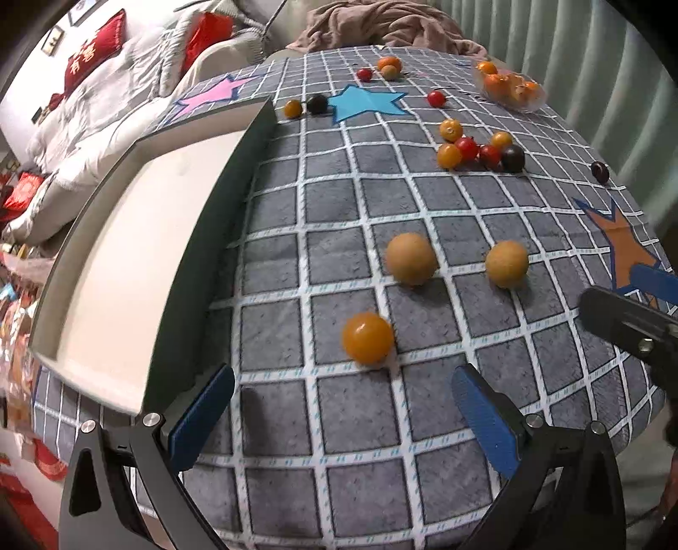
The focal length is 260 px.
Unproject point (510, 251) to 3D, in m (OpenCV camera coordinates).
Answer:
(0.088, -0.020, 0.115)

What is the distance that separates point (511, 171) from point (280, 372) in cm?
23.5

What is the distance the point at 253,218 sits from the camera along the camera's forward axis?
0.164 meters

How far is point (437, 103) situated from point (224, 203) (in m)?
0.262

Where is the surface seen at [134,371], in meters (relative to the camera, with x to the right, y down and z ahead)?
(-0.130, 0.051, 0.119)

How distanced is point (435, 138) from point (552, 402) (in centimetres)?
22.8

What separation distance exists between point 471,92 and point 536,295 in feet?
1.129

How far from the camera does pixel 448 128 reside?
0.189 meters

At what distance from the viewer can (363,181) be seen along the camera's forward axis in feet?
0.572

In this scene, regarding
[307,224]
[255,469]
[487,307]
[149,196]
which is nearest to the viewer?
[255,469]

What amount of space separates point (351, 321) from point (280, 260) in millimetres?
61

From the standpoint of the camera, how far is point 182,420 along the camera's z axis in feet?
0.211

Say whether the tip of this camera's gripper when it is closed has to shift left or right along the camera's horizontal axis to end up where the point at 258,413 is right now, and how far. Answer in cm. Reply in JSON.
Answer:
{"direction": "left", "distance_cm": 4.0}

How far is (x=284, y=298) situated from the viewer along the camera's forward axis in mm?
138

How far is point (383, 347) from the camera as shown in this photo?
0.357 ft

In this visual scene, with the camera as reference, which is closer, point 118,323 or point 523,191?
point 118,323

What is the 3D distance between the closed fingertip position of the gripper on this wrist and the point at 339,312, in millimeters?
23

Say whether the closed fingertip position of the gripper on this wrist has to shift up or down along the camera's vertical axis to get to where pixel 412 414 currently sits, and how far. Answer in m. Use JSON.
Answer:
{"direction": "down", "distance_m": 0.022}

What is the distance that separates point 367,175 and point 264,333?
0.130 meters

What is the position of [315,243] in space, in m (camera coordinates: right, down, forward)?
(-0.016, -0.028, 0.153)

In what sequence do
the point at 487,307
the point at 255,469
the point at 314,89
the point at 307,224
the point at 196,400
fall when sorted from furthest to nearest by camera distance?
the point at 314,89, the point at 307,224, the point at 487,307, the point at 255,469, the point at 196,400

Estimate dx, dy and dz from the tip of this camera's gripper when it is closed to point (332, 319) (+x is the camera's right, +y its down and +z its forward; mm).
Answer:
(-5, -20, 0)

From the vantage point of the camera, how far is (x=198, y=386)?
0.270 feet

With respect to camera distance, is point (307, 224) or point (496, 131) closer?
point (307, 224)

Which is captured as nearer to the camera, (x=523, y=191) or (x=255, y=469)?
(x=255, y=469)

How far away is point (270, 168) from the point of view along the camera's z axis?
19.1 cm

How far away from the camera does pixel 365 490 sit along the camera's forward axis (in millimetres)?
89
